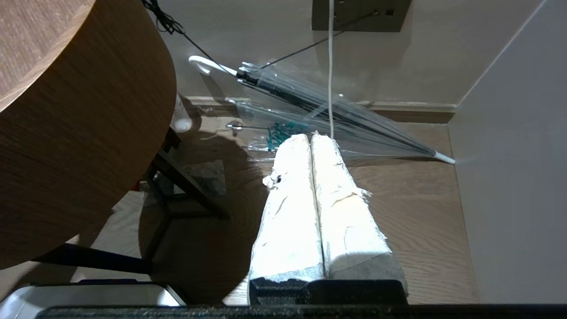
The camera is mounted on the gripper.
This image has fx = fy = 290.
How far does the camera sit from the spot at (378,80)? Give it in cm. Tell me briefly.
From the viewpoint of this photo, the spot at (378,80) is 70.2 centimetres away.

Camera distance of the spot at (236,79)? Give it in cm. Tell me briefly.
The range from the camera to the spot at (236,79) is 70.9 centimetres.

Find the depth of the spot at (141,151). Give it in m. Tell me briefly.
The estimated depth of the spot at (141,151) from the camera is 0.315 metres.

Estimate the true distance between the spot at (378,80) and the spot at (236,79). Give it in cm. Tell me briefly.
The 3D distance between the spot at (378,80) and the spot at (236,79) comes to 35.3 centimetres.

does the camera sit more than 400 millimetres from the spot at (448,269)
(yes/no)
yes

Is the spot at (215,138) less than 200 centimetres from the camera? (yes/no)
yes

